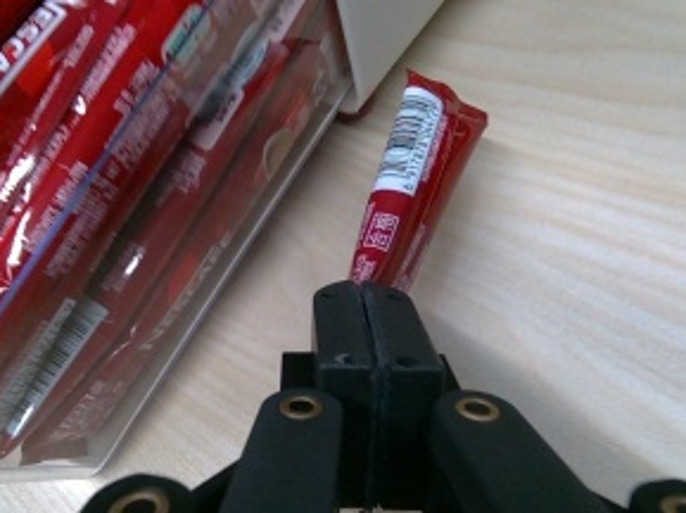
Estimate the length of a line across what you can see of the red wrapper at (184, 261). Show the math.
Actual size ≈ 12.0 cm
Edges: (49, 456), (322, 65)
Size in pixels = √((322 - 49)² + (456 - 65)²) = 477 px
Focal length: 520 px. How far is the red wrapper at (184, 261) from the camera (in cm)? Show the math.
Depth = focal length × actual size / size in pixels = 520 × 12.0 / 477 = 13.1 cm
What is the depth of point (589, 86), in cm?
16.0
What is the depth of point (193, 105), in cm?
10.9
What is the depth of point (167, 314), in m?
0.133
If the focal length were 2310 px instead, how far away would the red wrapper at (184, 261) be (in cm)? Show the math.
Depth = focal length × actual size / size in pixels = 2310 × 12.0 / 477 = 58.1 cm
